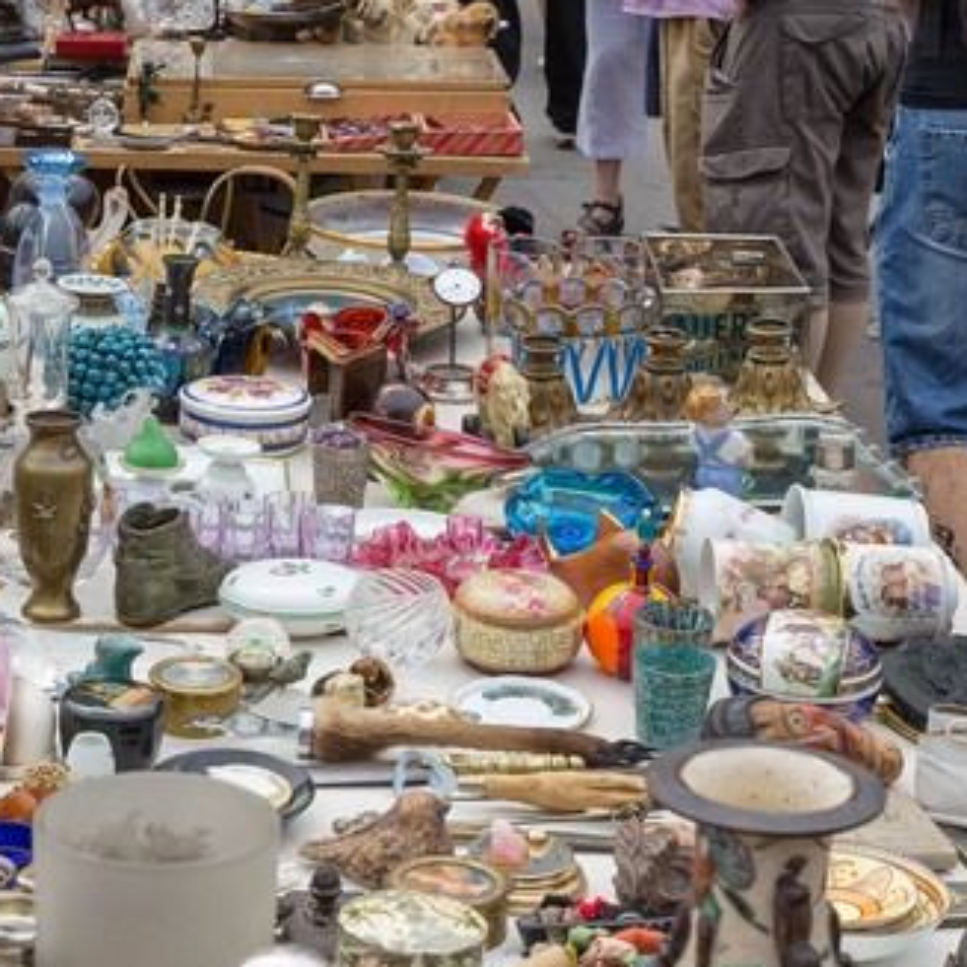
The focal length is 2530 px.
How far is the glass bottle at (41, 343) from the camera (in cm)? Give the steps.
Endpoints: (36, 259), (59, 408)
Physical size ≈ 20.3 cm
Apparent size = √((59 - 36)² + (408 - 259)²) = 151 px
Depth = focal length · physical size / apparent size = 2530 · 20.3 / 151 = 340.1 cm
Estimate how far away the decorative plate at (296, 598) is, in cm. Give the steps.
Endpoints: (220, 584), (347, 607)
Physical size ≈ 13.8 cm
Apparent size = √((347 - 220)² + (607 - 584)²) = 129 px
Depth = focal length · physical size / apparent size = 2530 · 13.8 / 129 = 270.7 cm
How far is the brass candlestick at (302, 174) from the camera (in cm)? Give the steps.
Endpoints: (304, 112), (301, 251)
Physical size ≈ 23.2 cm
Apparent size = √((304 - 301)² + (251 - 112)²) = 139 px
Depth = focal length · physical size / apparent size = 2530 · 23.2 / 139 = 422.3 cm
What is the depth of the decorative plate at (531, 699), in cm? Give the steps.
Endpoints: (453, 697), (592, 708)
Physical size ≈ 13.9 cm
Apparent size = √((592 - 453)² + (708 - 697)²) = 139 px
Depth = focal length · physical size / apparent size = 2530 · 13.9 / 139 = 253.0 cm
